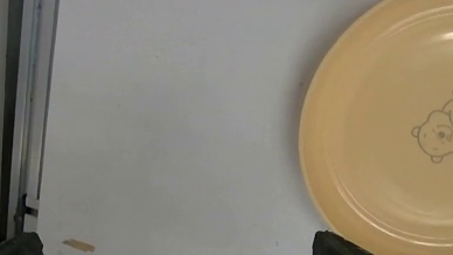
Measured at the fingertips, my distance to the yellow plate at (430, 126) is 23.8cm.
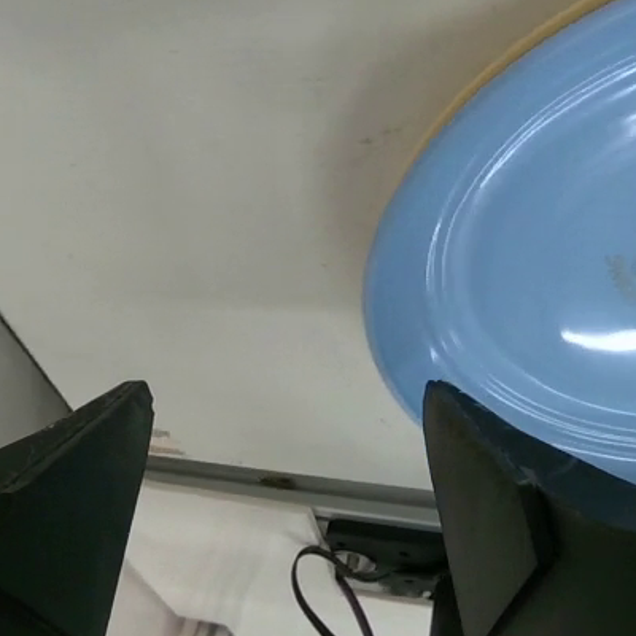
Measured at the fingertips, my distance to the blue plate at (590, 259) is 10.4cm.
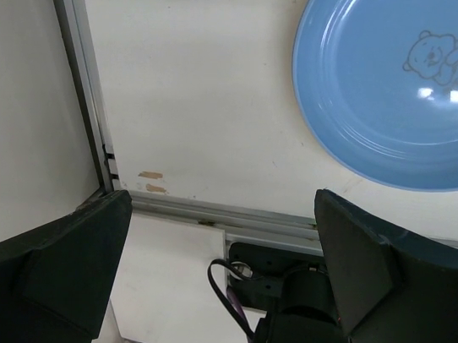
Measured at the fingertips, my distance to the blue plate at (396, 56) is 18.9cm.
